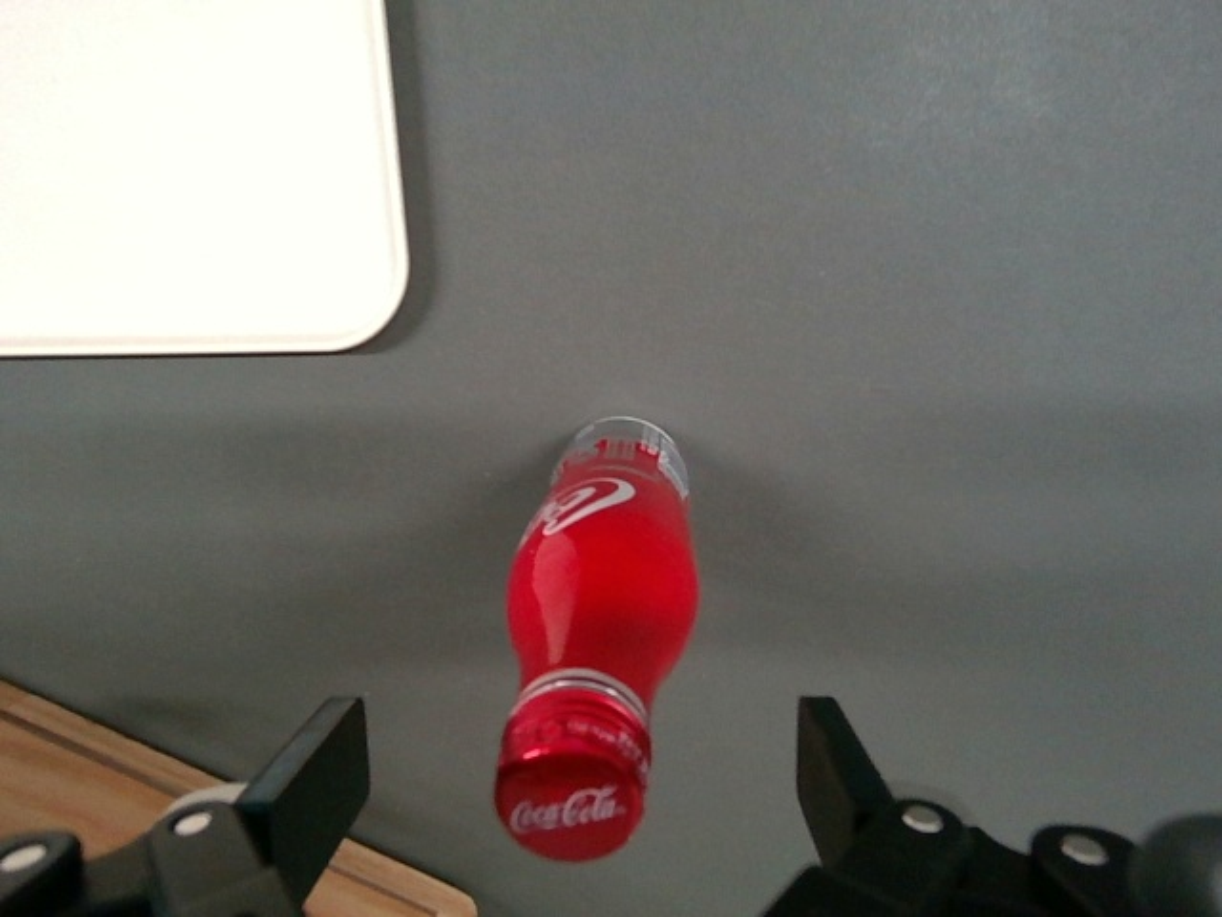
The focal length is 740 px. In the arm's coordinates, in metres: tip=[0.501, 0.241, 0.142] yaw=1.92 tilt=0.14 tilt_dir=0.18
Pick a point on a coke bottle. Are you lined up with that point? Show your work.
Coke bottle: pixel (596, 640)
Spot straight below the gripper: (573, 712)
Gap right in the picture ≈ 0.005 m
Gap up in the picture ≈ 0.015 m
Picture right, in the arm's axes = (cos(yaw), sin(yaw)) = (cos(1.92), sin(1.92)) = (-0.342, 0.940)
Picture up, in the arm's axes = (-sin(yaw), cos(yaw)) = (-0.940, -0.342)
Move = gap right × picture right + gap up × picture up = 0.005 × (-0.342, 0.940) + 0.015 × (-0.940, -0.342) = (-0.016, 0.000) m
Target = tip + move = (0.501, 0.241) + (-0.016, 0.000) = (0.485, 0.241) m
Distance to move = √((-0.016)² + 0.000²) = 0.016 m
Lined up (within 0.02 m)? 0.016 < 0.02, so yes
